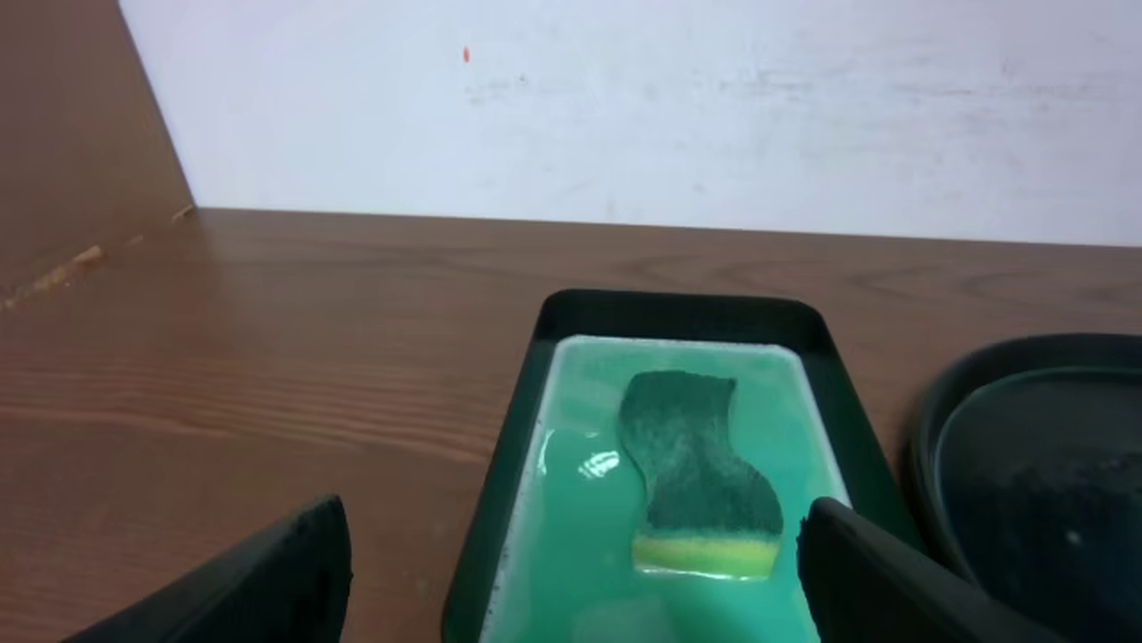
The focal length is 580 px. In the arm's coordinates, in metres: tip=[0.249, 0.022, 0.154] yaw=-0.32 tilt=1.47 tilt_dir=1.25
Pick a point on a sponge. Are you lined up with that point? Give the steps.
Sponge: at (707, 534)
Spot straight below the gripper: below the image
Error right in the image ≈ 0.059 m
Error up in the image ≈ 0.106 m
Image right, in the arm's axes = (cos(yaw), sin(yaw)) = (cos(-0.32), sin(-0.32)) = (0.949, -0.315)
Image up, in the arm's axes = (-sin(yaw), cos(yaw)) = (0.315, 0.949)
Move = error right · image right + error up · image up = 0.059 · (0.949, -0.315) + 0.106 · (0.315, 0.949) = (0.089, 0.082) m
Target = tip + move = (0.249, 0.022) + (0.089, 0.082) = (0.338, 0.104) m
Distance to move = √(0.089² + 0.082²) = 0.121 m
Lined up (within 0.02 m)? 0.121 ≥ 0.02, so no
